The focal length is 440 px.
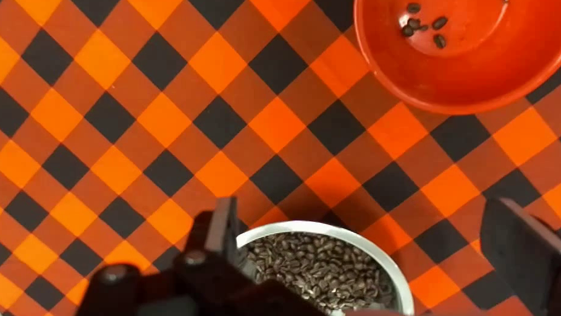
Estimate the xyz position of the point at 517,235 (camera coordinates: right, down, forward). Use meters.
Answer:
(0.074, 0.024, 0.140)

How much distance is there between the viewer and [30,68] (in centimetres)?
43.4

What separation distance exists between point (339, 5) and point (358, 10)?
0.054 m

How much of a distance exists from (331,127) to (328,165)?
0.130 ft

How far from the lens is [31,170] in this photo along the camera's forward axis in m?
0.479

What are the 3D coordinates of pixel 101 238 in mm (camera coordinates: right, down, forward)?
(-205, 92, 505)

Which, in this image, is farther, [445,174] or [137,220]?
[137,220]

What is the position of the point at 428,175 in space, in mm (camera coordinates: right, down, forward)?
(143, 17, 431)

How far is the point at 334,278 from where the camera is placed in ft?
1.448

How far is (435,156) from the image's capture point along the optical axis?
0.423 metres

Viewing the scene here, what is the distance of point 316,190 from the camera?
451 mm

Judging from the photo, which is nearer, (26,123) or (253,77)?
(253,77)

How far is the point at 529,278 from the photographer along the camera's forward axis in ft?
0.439

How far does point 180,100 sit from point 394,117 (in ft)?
0.668

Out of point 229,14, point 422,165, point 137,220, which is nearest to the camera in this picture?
point 229,14

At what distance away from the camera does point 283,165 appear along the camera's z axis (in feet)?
1.459

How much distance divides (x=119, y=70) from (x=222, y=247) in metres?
0.349

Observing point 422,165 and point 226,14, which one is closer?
point 226,14

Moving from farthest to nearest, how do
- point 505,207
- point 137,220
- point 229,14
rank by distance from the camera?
1. point 137,220
2. point 229,14
3. point 505,207

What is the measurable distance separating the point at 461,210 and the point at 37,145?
441mm

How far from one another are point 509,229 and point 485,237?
1.6 centimetres

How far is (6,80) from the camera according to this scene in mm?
442

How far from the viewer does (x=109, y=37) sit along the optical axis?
41.3cm
